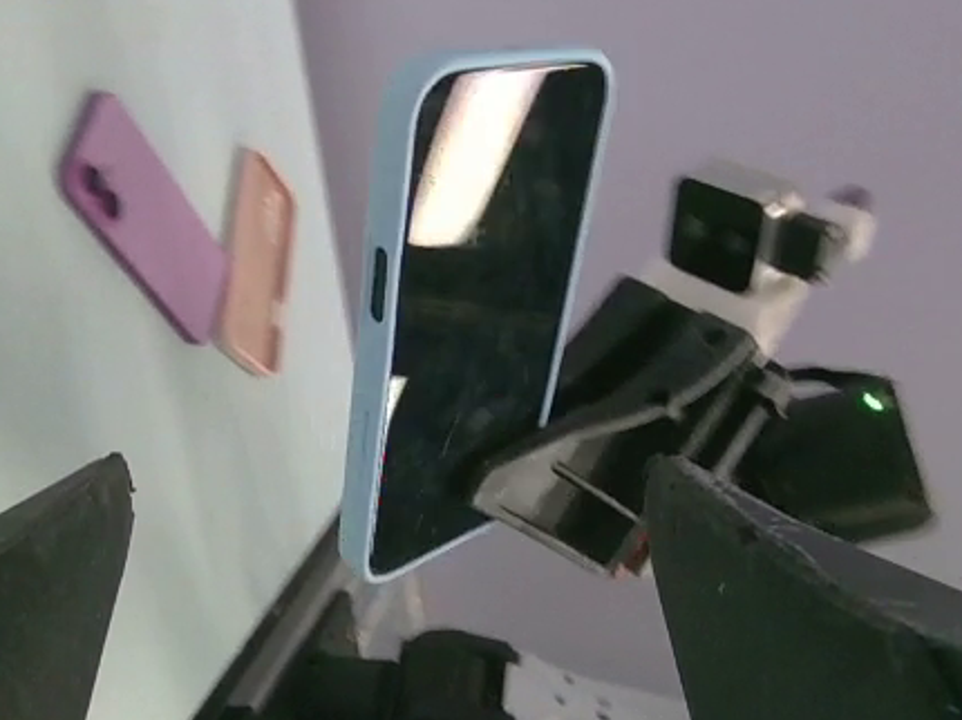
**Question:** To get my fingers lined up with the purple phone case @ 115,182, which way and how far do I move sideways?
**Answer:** 0.14 meters to the left

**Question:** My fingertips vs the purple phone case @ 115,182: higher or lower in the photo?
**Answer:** lower

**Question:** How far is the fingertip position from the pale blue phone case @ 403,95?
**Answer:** 0.09 meters

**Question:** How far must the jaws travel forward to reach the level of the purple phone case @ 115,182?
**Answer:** 0.28 meters

